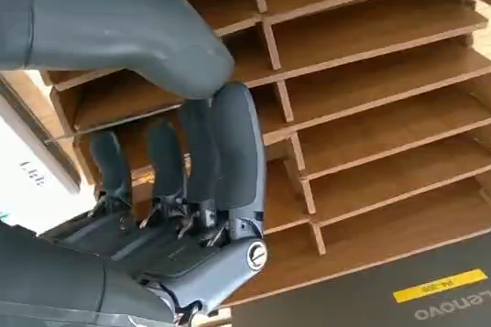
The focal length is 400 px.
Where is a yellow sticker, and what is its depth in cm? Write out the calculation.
Location: (474, 276)
Edge pixels: (395, 298), (484, 273)
Span in the image = sqrt((484 - 395)**2 + (298 - 273)**2) = 92 px
Real span ~ 7.6 cm
Distance from the camera = focal length * real span / span in the image = 400 * 7.6 / 92 = 33.0 cm
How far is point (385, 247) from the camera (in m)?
0.220
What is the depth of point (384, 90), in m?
0.198
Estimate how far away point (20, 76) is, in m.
0.258
